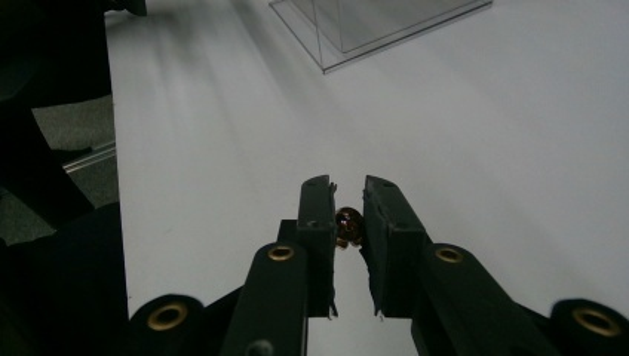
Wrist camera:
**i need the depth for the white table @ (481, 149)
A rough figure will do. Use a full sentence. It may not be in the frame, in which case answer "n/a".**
The z-distance from the camera to the white table @ (481, 149) is 22 centimeters.

